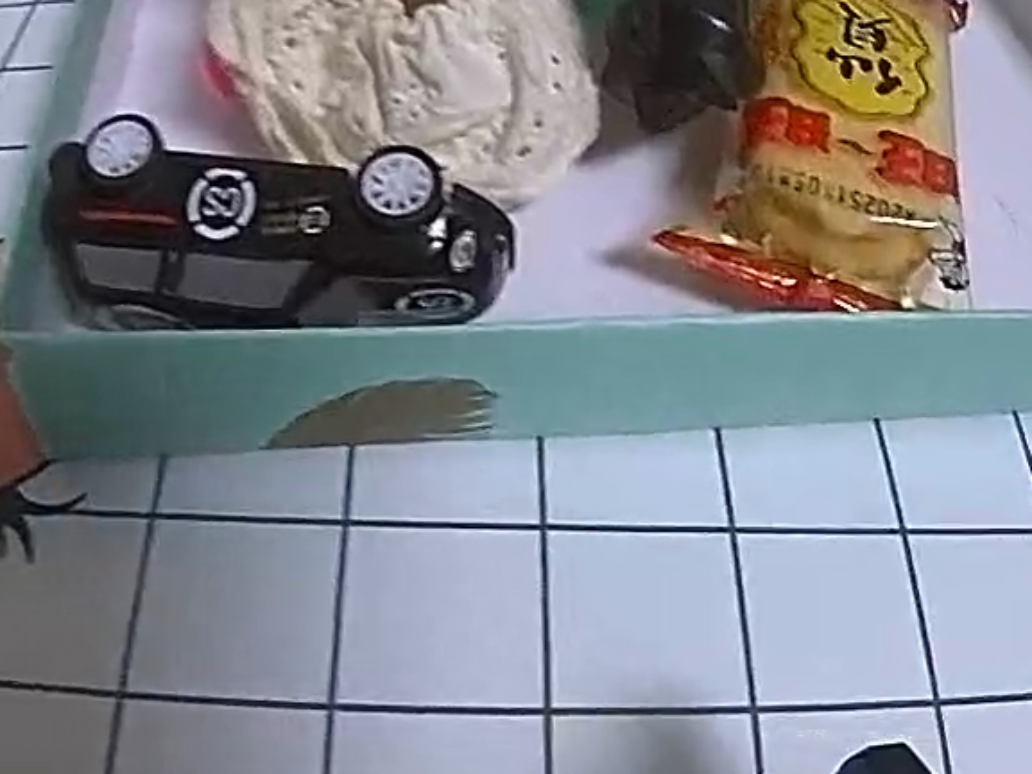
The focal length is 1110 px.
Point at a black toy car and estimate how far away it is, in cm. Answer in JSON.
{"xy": [163, 239], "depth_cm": 15.9}
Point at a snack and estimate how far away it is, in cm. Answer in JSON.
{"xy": [841, 206], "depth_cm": 16.5}
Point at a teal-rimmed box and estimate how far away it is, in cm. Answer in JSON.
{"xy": [563, 377], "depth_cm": 15.5}
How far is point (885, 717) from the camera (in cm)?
14.1
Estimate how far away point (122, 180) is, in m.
0.16
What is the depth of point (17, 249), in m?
0.16
